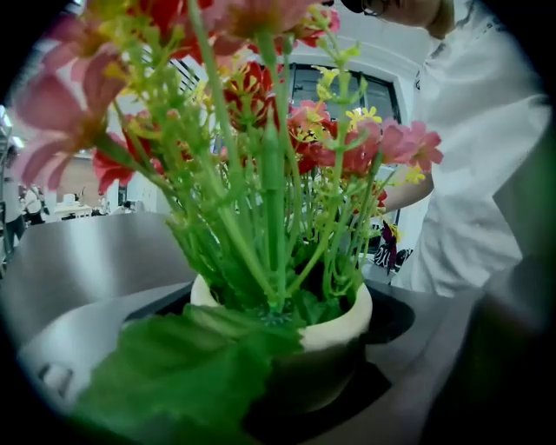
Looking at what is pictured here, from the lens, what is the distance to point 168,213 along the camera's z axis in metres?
2.481

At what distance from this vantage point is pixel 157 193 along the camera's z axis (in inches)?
86.27

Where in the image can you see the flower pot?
[343, 327]

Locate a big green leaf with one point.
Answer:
[183, 374]
